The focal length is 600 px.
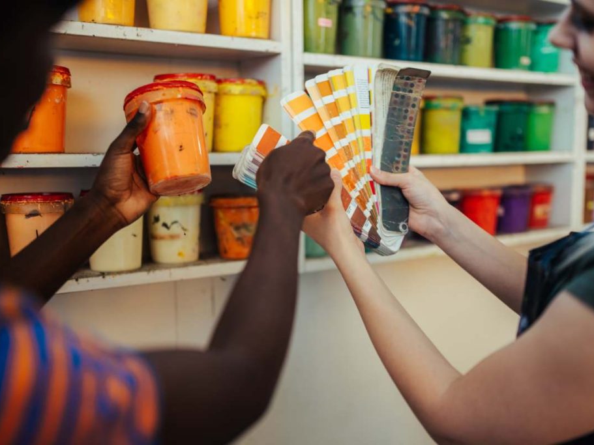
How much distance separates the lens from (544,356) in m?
0.73

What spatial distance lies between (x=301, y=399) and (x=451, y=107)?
3.53 ft

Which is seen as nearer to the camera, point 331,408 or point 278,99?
point 278,99

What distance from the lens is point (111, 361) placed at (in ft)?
1.65

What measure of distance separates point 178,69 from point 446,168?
1070 millimetres

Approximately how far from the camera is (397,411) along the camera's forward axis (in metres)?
2.14

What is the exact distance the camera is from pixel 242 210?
1.59 m

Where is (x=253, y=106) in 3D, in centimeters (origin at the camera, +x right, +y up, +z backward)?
(-11, 31, -158)

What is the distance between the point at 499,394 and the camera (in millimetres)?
772

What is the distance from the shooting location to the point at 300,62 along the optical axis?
159 cm

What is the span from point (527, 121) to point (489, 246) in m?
1.14

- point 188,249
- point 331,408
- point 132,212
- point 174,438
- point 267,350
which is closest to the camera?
point 174,438

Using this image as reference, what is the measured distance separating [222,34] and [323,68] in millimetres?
353

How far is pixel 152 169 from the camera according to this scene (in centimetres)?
117

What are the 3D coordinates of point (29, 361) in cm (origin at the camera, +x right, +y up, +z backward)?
(-21, -11, -46)

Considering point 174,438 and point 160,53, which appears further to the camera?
point 160,53

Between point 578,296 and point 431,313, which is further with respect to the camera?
point 431,313

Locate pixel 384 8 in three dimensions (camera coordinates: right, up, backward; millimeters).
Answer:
(261, 638, -1779)

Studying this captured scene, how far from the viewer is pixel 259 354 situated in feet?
2.10

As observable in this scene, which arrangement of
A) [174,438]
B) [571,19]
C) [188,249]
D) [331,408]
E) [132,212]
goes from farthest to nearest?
[331,408] > [188,249] > [132,212] > [571,19] > [174,438]

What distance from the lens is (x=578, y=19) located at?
805mm

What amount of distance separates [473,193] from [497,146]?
0.76 feet

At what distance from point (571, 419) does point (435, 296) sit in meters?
1.55
